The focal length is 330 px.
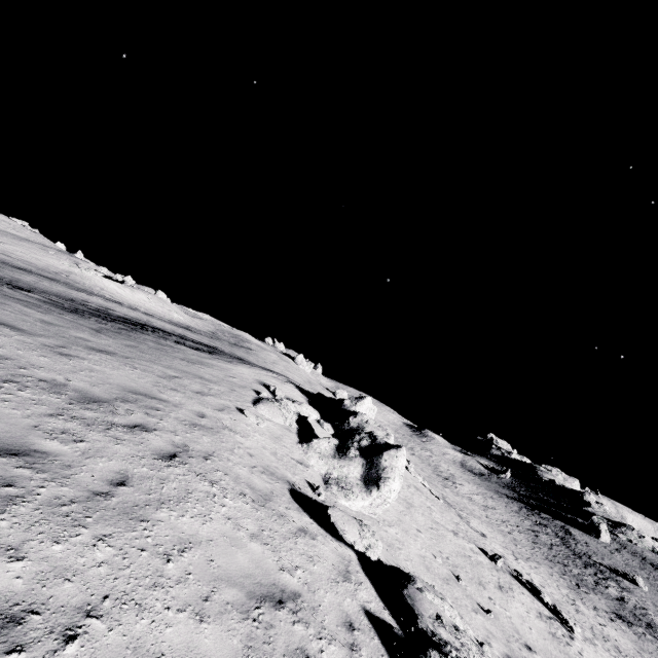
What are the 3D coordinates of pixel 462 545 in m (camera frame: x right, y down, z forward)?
(6.46, 10.50, 15.96)

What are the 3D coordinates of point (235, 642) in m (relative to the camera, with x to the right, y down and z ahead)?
(-1.04, 3.50, 3.67)

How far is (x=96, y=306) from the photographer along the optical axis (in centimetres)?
2191

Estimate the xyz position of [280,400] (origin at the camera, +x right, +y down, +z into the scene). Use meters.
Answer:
(-2.16, 3.17, 14.58)

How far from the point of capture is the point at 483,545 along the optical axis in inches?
781

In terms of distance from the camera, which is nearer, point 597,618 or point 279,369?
point 597,618

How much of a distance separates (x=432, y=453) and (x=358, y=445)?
235ft

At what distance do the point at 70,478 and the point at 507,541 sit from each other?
43.2 m

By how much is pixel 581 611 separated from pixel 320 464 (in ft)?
85.0

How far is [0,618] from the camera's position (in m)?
2.67

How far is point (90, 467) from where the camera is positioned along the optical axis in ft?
16.1

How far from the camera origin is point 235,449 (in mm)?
8203

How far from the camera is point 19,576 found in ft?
9.88

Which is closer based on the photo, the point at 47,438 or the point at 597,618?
the point at 47,438

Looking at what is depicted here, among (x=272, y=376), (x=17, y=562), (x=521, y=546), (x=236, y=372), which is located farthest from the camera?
(x=521, y=546)

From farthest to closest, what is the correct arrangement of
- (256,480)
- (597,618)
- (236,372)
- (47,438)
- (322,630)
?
(597,618) → (236,372) → (256,480) → (47,438) → (322,630)

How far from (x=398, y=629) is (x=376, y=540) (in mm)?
2210

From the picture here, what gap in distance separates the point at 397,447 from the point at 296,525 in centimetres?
614

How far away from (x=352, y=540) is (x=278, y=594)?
303cm

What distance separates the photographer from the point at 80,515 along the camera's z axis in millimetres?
3984

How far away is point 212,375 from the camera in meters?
13.9

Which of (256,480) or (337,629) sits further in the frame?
(256,480)

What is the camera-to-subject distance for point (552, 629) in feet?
45.2
